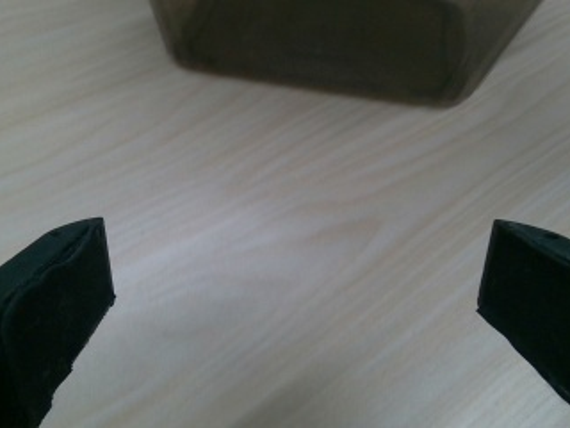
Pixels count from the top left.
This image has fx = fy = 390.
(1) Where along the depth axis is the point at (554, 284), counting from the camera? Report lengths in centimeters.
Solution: 7
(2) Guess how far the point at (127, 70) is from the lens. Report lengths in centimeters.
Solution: 24
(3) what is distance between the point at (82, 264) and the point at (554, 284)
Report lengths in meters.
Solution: 0.09
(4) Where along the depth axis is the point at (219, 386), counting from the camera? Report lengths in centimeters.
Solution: 15
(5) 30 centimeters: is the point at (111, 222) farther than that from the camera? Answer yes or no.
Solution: no
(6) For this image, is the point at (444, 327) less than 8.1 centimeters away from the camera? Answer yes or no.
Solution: no
